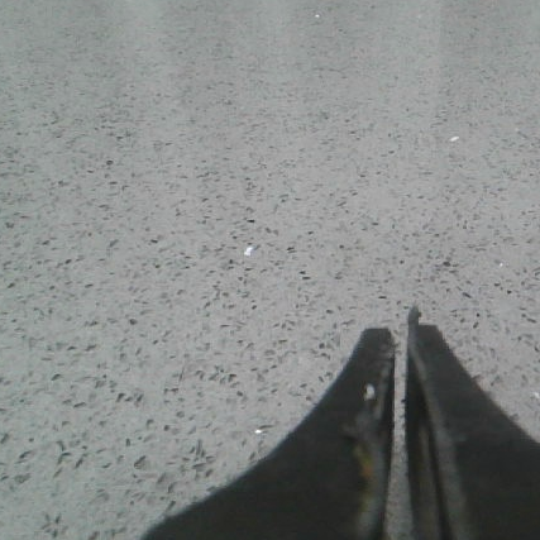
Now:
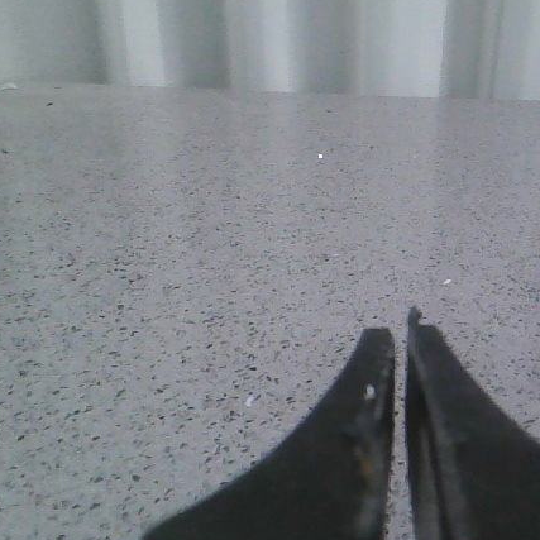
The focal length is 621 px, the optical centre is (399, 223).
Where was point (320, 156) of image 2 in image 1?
[317, 15]
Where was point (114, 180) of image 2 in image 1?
[97, 40]
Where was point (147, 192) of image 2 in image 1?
[132, 52]
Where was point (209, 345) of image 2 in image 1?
[204, 199]
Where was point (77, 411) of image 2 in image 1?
[69, 261]
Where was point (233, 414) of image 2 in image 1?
[232, 263]
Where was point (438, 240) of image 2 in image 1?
[444, 99]
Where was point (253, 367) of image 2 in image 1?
[251, 220]
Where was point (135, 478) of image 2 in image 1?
[133, 322]
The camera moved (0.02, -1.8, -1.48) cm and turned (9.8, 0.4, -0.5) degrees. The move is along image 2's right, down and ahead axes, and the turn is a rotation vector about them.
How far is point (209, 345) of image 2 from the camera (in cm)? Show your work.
Match in image 1: (204, 199)
Lens distortion: small
Corrected for the turn = (204, 199) rotated by (-9.8, -0.4, 0.5) degrees = (197, 304)
Parallax in y = 304 - 345 = -41 px
Pixels from centre = 304 - 223 = 81 px
Depth = (focal length × move down - pixels from centre × move ahead) / parallax = (621 × (-1.8) - 81 × (-1.48)) / (-41) = (-1117.8 - (-119.88)) / (-41) = -997.92 / (-41) = 24.3 cm
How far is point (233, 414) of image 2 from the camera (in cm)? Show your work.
Match in image 1: (232, 263)
Lens distortion: small
Corrected for the turn = (232, 263) rotated by (-9.8, -0.4, 0.5) degrees = (222, 371)
Parallax in y = 371 - 414 = -43 px
Pixels from centre = 371 - 223 = 148 px
Depth = (focal length × move down - pixels from centre × move ahead) / parallax = (621 × (-1.8) - 148 × (-1.48)) / (-43) = (-1117.8 - (-219.04)) / (-43) = -898.76 / (-43) = 20.9 cm
